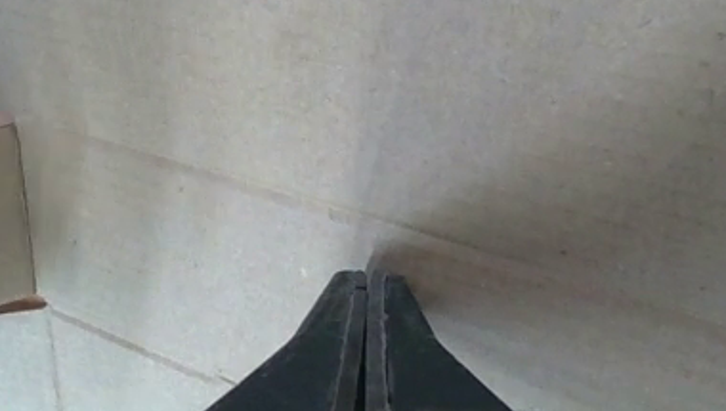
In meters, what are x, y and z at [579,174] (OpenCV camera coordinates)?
(0.033, -0.005, 0.126)

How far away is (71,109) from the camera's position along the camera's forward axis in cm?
17.5

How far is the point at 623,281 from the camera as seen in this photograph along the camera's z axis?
0.129 meters

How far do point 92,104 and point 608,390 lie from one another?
0.116 m

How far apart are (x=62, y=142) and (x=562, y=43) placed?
113 mm

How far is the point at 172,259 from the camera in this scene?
0.579 ft

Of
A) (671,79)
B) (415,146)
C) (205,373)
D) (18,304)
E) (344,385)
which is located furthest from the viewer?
(18,304)

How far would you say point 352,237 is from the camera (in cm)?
15.1

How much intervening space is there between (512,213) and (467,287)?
0.017m

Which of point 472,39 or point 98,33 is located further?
point 98,33

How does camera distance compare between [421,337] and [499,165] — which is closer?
[421,337]

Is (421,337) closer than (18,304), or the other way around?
(421,337)

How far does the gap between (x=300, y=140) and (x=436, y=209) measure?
28 mm

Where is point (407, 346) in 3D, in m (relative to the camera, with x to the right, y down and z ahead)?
(0.006, 0.018, 0.105)

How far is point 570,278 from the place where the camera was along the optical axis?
0.437 ft

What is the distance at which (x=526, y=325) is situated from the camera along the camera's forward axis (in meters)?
0.141

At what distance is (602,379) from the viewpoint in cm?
13.7

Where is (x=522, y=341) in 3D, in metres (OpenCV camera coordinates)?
(0.028, 0.023, 0.142)

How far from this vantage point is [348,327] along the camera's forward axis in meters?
0.115

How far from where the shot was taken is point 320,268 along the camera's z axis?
6.20 inches

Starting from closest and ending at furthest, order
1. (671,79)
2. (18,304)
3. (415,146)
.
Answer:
1. (671,79)
2. (415,146)
3. (18,304)
